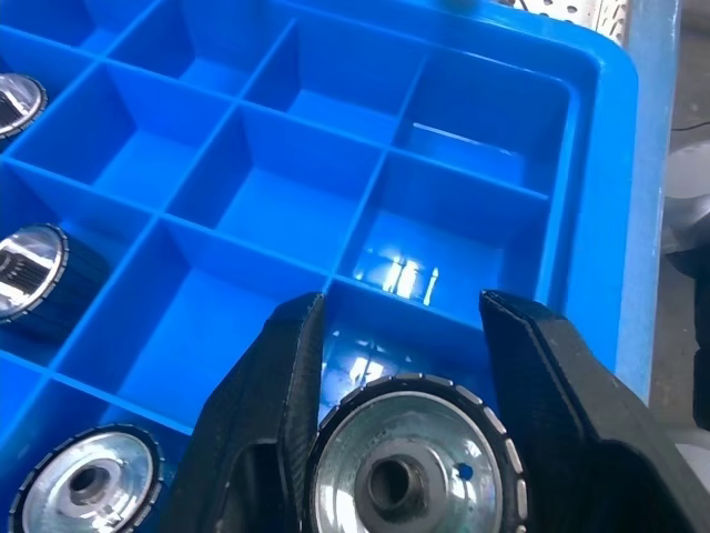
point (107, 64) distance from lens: 6.2 inches.
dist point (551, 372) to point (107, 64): 7.0 inches.
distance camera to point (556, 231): 5.3 inches.
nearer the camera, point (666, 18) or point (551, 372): Point (551, 372).
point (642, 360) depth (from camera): 5.7 inches.
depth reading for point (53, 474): 4.3 inches.
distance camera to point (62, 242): 5.4 inches.
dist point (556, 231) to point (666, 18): 8.2 inches.
